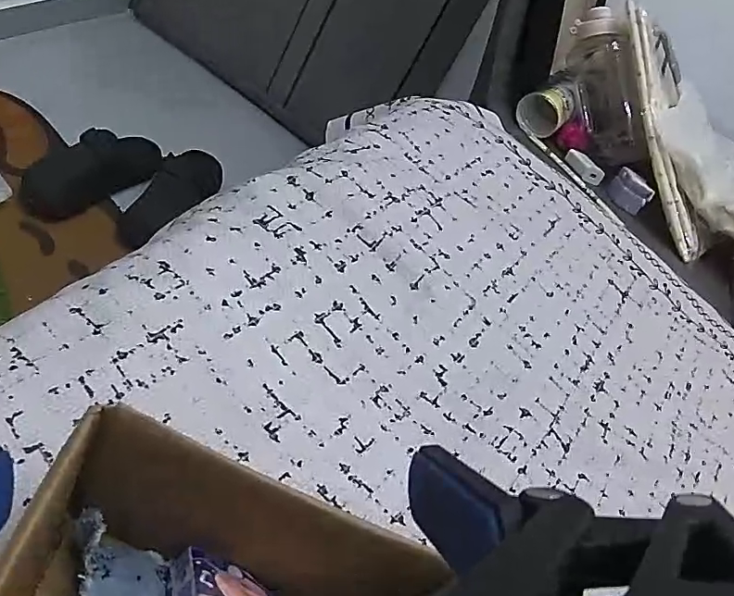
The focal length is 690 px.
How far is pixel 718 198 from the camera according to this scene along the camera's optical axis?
846mm

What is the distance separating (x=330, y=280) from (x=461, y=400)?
115 mm

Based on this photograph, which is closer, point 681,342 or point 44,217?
point 681,342

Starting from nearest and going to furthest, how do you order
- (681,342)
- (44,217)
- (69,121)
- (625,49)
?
(681,342)
(625,49)
(44,217)
(69,121)

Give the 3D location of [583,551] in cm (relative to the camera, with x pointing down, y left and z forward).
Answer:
(3.6, -3.3, 9.2)

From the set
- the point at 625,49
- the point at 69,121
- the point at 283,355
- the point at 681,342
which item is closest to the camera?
the point at 283,355

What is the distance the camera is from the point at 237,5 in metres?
1.40

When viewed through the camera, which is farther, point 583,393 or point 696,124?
point 696,124

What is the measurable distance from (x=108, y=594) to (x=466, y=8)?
1.19 meters

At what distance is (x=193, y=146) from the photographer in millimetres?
1275

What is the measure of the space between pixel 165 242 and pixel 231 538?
21.2cm

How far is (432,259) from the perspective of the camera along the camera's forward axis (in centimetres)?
51.6

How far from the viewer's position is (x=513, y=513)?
0.11 metres

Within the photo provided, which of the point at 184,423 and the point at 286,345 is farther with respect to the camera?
the point at 286,345

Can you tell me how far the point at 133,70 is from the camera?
135.6 centimetres

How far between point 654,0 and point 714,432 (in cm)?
78.5

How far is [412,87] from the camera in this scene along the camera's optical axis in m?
1.31

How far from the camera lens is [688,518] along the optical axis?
3.63 inches

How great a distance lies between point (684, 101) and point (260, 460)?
2.713 feet

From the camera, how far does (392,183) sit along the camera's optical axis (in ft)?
1.79

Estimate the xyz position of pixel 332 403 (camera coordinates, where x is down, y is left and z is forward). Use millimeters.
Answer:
(60, 19, 390)

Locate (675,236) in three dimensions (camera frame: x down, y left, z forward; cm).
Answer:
(-7.6, -40.6, 83.3)

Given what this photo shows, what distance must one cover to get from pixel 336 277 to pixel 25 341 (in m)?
0.21
